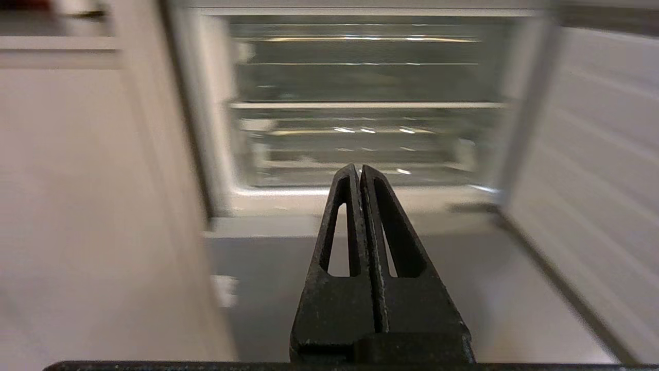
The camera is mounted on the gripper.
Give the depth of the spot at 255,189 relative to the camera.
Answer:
61.1 cm
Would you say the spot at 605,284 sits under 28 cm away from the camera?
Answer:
no
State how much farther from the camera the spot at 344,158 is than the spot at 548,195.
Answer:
11.8 cm
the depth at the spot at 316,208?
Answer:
61.1 cm
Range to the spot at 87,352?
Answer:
88.8 cm
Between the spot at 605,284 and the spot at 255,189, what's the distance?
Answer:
52.9 cm
